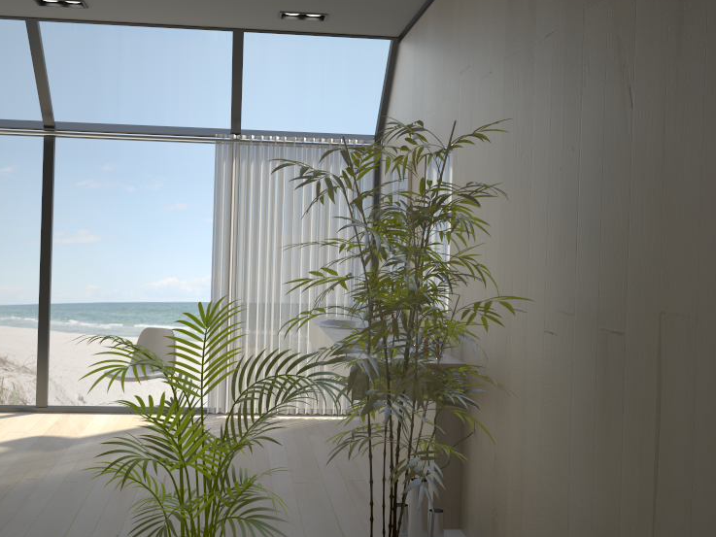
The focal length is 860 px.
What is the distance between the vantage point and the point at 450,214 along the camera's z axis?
9.09ft

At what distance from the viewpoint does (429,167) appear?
4.91 metres

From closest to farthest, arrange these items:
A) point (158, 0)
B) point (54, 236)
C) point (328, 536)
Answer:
point (328, 536) → point (158, 0) → point (54, 236)

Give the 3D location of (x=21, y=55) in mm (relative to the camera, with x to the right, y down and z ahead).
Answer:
(-6207, -3929, 15522)

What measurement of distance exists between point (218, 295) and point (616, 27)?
14.1 feet

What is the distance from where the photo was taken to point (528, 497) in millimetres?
3168

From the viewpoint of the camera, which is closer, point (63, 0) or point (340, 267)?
point (63, 0)

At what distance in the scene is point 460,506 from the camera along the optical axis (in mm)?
4071

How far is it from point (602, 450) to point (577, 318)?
0.42 m

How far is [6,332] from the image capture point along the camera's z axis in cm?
1562

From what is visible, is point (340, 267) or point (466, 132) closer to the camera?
point (466, 132)

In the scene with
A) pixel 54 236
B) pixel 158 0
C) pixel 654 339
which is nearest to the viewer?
pixel 654 339

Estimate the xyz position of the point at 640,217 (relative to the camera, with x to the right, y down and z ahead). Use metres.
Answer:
(0.76, -0.14, 2.34)

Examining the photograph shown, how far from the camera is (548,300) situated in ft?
9.87

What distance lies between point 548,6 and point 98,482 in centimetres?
330

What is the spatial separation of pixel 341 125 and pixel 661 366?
14.7 meters

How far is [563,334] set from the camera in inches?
113

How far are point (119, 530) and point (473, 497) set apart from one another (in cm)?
159

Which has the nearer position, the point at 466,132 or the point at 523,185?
the point at 523,185

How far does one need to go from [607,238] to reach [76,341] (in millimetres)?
14922

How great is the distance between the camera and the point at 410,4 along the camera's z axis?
5098 millimetres

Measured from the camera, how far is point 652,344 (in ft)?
7.43

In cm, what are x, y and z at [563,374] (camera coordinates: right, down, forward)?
(67, 34, 285)
